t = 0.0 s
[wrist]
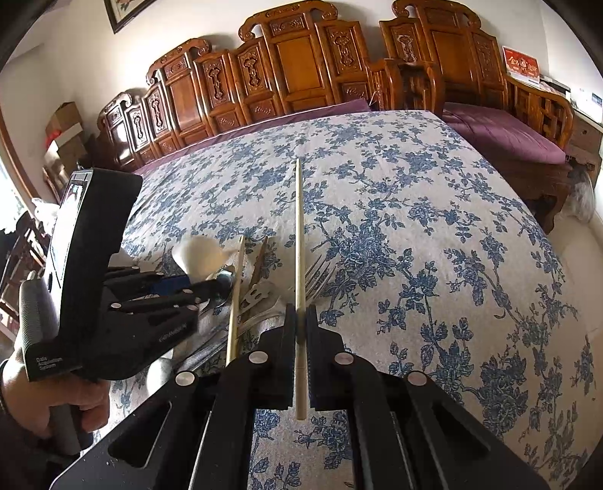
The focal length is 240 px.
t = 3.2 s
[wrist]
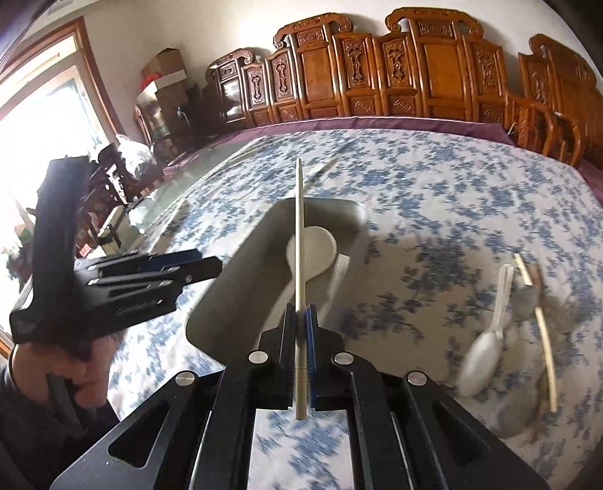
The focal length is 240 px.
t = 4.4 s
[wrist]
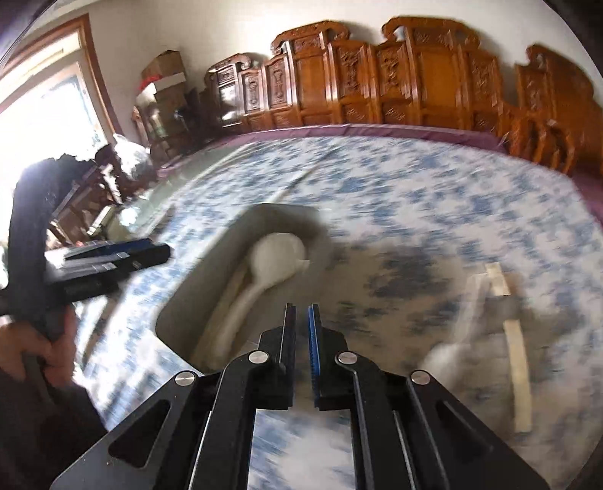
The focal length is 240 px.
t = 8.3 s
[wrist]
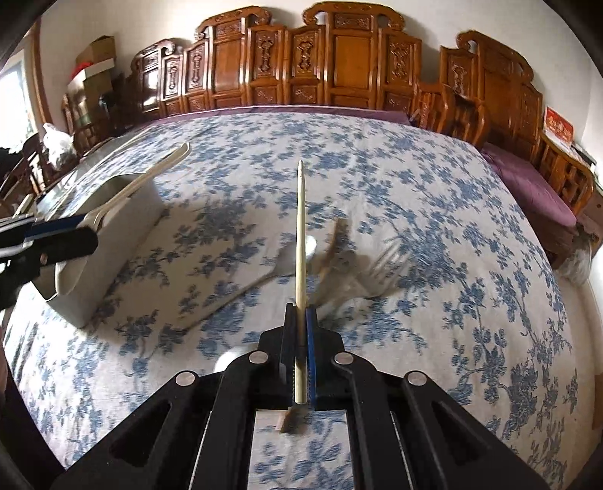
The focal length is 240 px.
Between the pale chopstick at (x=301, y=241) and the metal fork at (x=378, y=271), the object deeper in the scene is the metal fork.
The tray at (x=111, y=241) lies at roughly 19.0 cm from the camera.
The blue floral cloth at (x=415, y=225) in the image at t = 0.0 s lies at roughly 21.7 cm from the camera.
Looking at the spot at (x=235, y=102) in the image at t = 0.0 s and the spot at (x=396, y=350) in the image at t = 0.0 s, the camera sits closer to the spot at (x=396, y=350) in the image at t = 0.0 s.
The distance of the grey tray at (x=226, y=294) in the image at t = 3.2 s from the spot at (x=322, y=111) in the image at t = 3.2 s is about 130.7 cm.
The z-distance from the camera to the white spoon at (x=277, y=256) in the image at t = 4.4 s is 26.7 cm.
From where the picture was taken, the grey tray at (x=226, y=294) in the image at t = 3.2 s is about 23.6 cm away.
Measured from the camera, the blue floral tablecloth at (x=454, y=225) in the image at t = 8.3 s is 24.2 cm away.
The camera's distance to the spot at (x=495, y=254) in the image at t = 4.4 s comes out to 21.9 cm.
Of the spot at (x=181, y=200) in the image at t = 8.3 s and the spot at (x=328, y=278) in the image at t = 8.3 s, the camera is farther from the spot at (x=181, y=200) in the image at t = 8.3 s.
